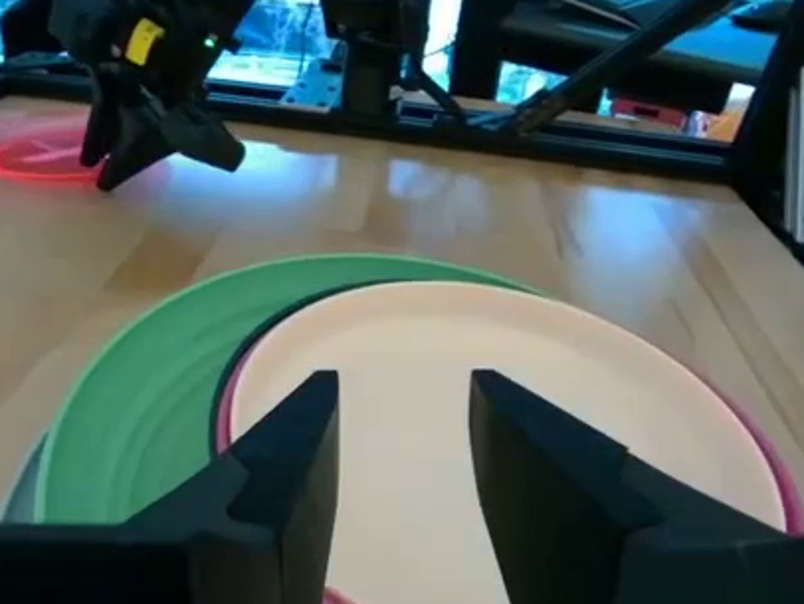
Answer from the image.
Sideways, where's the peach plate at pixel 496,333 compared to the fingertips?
5.9 centimetres right.

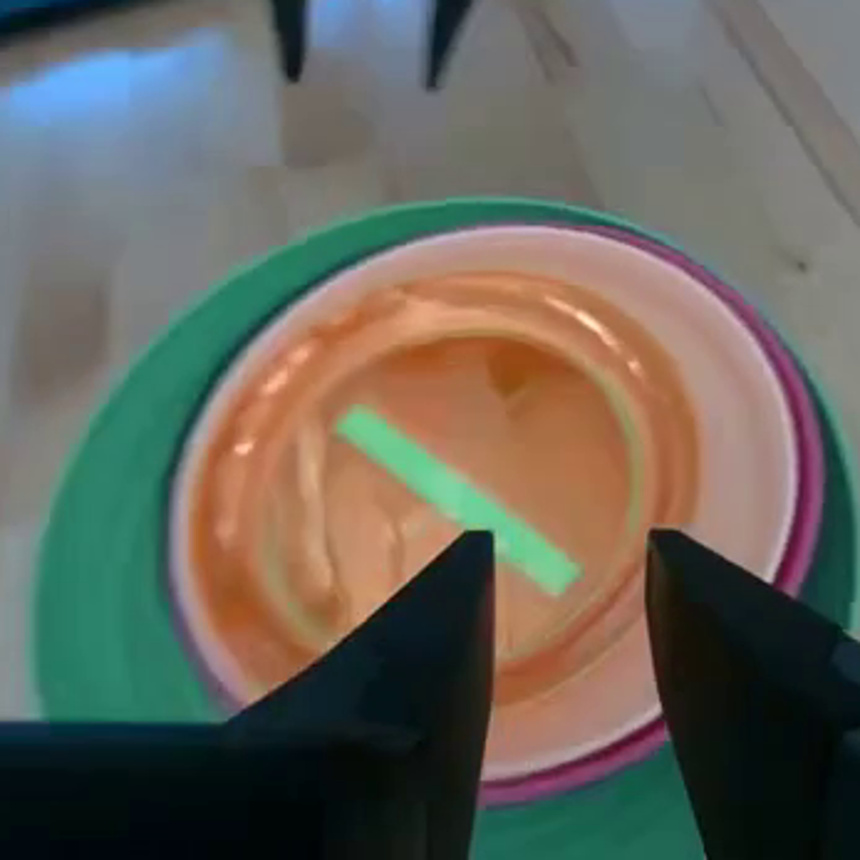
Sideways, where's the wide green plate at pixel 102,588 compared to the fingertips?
13.5 centimetres left.

